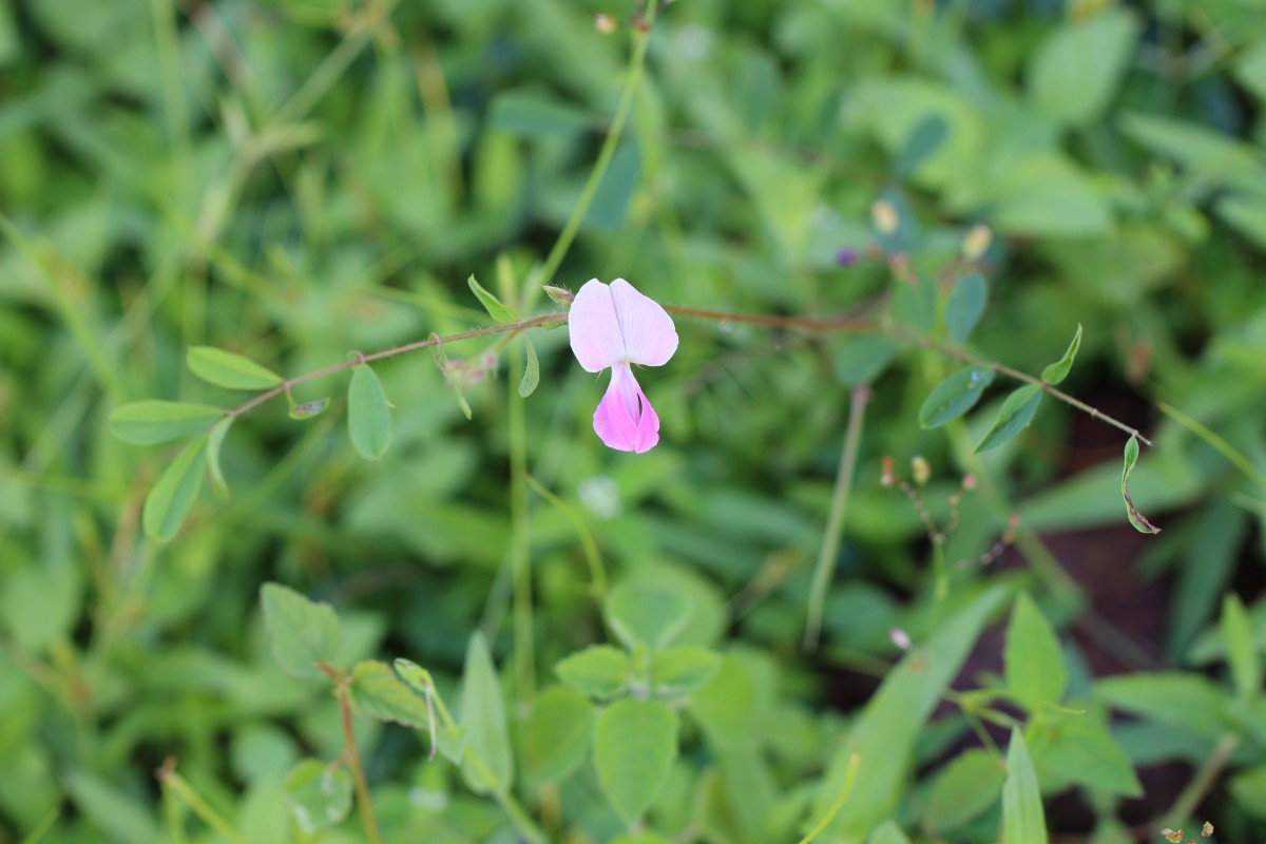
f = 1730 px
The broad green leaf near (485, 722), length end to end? 1.8 cm.
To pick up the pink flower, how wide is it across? 0.9 cm.
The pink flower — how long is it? 1.5 cm.
